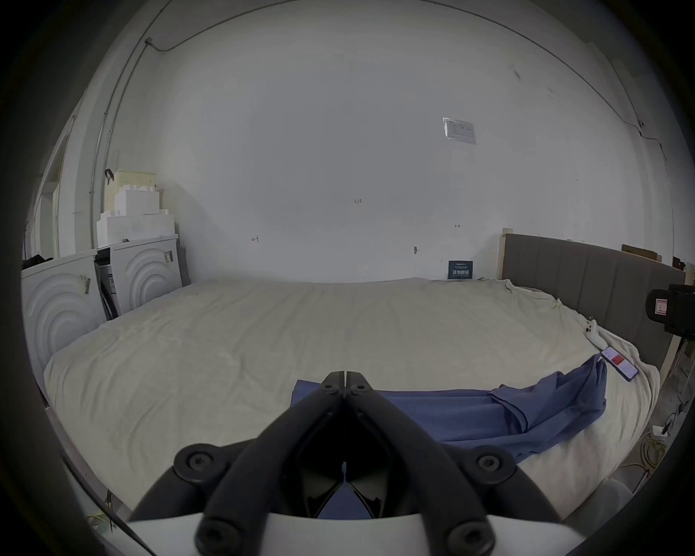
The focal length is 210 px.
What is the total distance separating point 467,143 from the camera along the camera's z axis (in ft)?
3.360

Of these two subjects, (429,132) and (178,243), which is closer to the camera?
(429,132)

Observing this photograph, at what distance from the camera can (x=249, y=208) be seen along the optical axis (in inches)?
46.62

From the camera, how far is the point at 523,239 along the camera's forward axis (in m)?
0.879

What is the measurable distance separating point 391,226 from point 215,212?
114.6 centimetres

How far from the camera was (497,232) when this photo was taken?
3.747 ft

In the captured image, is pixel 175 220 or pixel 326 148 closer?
pixel 326 148

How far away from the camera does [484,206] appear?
1.113 meters

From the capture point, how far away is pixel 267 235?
1220 mm

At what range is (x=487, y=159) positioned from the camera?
3.400ft

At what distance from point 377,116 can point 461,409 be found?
140.3cm

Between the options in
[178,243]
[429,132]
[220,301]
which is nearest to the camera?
[220,301]

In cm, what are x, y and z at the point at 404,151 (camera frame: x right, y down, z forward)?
(33.2, -74.0, 106.9)

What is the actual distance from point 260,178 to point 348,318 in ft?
3.357

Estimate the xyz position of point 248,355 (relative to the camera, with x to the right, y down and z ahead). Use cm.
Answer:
(-24.3, 19.1, 46.3)

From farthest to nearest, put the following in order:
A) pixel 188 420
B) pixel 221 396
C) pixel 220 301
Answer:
pixel 220 301 > pixel 221 396 > pixel 188 420

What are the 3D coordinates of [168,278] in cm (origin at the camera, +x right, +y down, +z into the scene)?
(-115.6, -0.5, 105.4)

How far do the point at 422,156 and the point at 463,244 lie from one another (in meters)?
0.588

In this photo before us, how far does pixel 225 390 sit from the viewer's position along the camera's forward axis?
340 mm

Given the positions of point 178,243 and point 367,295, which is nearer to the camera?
point 367,295

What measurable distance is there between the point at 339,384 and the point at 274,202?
1.266 metres

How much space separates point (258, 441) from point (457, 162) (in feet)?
4.753

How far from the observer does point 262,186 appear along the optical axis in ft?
3.770
